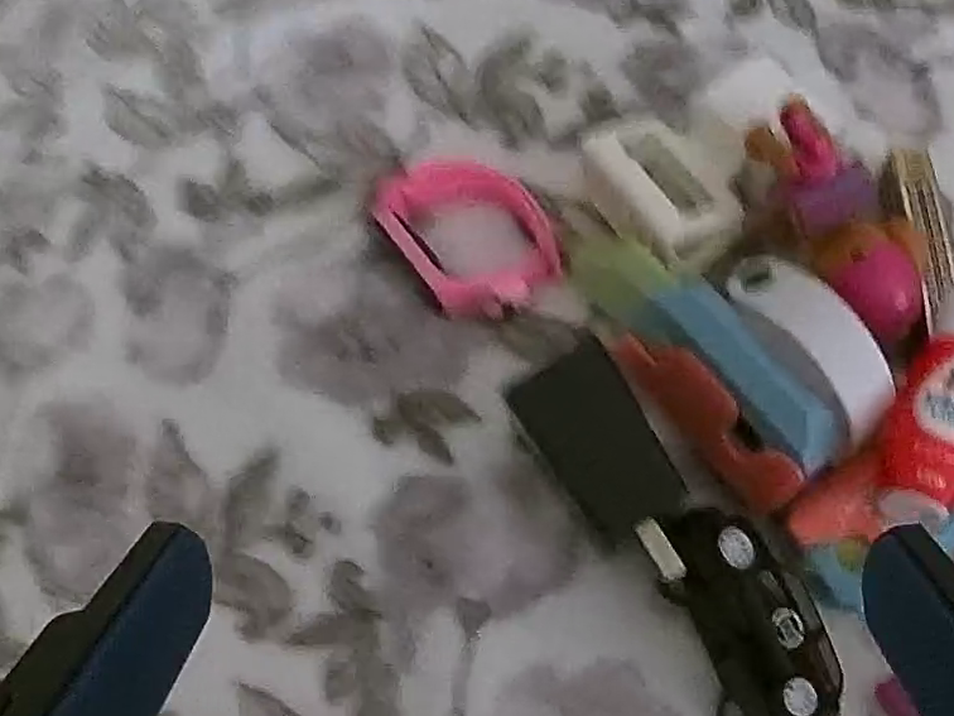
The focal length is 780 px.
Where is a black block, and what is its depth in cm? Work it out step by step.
Position in the image: (596, 446)
Endpoints: (545, 363), (648, 518)
Apparent size = sqrt((648 - 545)^2 + (518 - 363)^2) = 186 px
Real size: about 5.5 cm
Distance = focal length * real size / apparent size = 780 * 5.5 / 186 = 23.1 cm
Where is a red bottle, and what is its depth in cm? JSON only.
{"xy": [943, 423], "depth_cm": 19.6}
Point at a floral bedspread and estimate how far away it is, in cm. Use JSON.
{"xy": [234, 99], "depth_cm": 38.5}
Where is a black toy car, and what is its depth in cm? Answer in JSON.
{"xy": [766, 619], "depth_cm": 18.7}
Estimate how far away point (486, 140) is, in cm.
33.1
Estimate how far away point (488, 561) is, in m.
0.243
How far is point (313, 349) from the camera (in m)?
0.296
